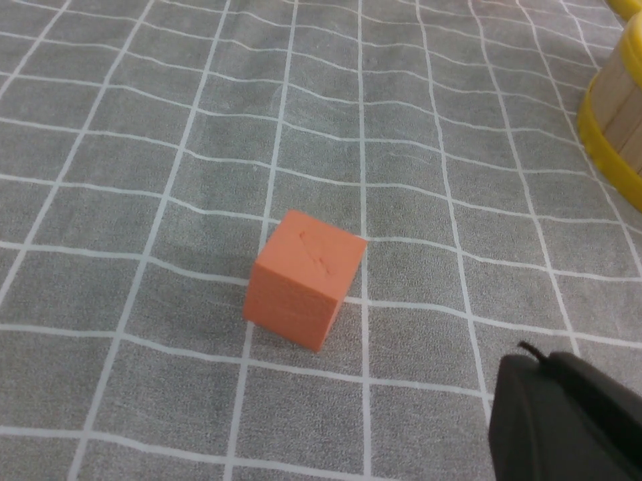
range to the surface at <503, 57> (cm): 46
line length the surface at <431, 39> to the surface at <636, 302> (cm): 24
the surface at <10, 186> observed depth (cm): 27
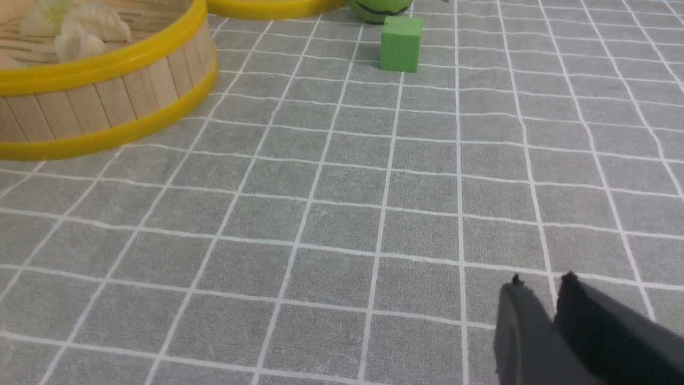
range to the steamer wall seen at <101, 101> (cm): 33
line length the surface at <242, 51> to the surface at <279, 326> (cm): 31
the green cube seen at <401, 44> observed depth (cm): 42
